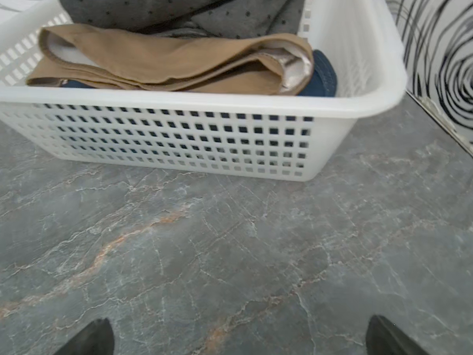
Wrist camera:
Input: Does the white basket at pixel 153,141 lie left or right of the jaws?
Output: Left, no doubt.
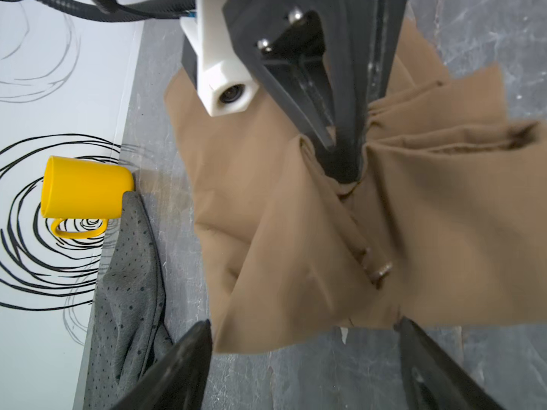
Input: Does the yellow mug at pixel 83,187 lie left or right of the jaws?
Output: Left, no doubt.
